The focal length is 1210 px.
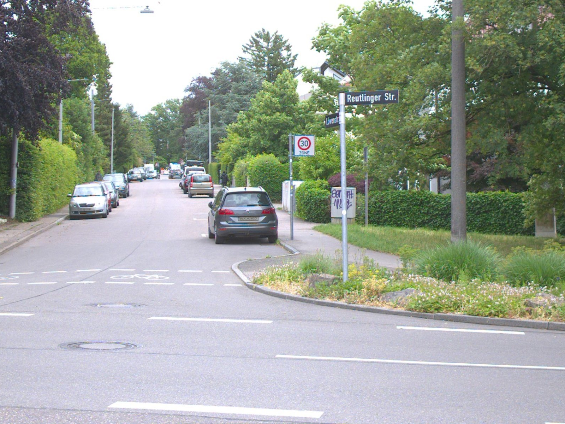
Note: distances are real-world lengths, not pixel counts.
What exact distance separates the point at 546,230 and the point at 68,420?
35.3m

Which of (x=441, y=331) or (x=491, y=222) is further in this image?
(x=491, y=222)

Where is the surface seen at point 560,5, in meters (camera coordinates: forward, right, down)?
(29.84, 6.84, -5.05)

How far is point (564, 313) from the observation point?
591 inches

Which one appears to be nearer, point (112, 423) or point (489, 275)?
point (112, 423)

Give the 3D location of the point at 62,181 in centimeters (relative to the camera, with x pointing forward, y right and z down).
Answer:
(5639, -1030, -140)

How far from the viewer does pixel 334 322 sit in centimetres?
1496

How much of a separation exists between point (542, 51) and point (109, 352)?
17219 mm

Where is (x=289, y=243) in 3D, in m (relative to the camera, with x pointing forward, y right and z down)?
(33.06, 0.20, 0.87)

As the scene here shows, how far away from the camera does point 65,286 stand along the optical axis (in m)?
20.4

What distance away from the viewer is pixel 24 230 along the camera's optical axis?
4174cm

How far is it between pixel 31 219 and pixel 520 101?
1033 inches

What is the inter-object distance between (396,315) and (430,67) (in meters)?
14.9

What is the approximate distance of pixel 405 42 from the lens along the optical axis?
34124 millimetres

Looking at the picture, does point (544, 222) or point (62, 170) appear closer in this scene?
point (544, 222)

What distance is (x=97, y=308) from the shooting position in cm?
1612

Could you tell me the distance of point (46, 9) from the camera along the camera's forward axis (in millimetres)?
44006

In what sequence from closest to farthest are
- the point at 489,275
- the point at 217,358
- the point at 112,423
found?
the point at 112,423
the point at 217,358
the point at 489,275

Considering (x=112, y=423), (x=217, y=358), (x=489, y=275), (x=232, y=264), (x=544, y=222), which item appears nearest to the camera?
(x=112, y=423)

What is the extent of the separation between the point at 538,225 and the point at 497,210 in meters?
5.31

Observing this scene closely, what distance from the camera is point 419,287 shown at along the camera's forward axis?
55.3 ft

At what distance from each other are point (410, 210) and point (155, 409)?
35.2m

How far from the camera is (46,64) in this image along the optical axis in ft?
148
